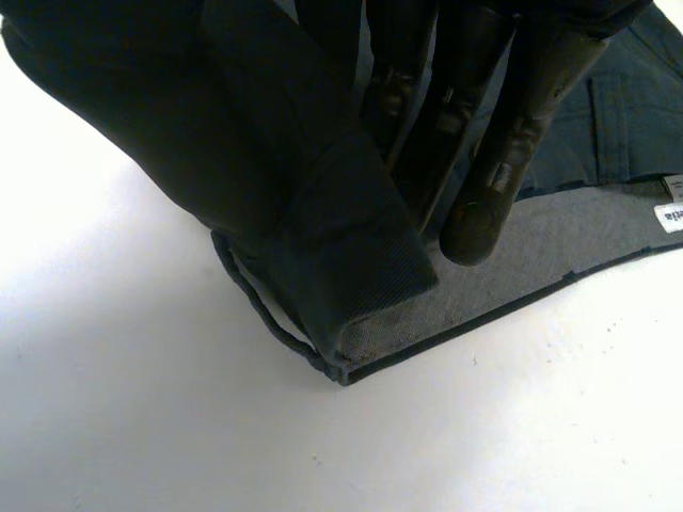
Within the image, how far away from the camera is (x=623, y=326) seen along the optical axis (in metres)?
0.194

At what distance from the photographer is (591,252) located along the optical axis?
172 mm

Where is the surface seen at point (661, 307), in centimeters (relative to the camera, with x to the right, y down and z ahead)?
(15.7, 2.7, 20.2)

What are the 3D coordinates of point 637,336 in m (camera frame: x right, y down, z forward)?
(0.140, 0.039, 0.194)

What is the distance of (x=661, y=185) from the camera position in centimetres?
19.3

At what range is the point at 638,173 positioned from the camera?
0.187 meters

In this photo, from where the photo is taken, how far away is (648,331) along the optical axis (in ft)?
0.644

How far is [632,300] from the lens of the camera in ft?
0.653

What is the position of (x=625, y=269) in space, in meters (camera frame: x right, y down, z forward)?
(0.128, 0.007, 0.185)

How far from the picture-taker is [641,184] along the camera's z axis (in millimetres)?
190

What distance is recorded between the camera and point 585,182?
0.183m

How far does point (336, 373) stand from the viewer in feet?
0.527
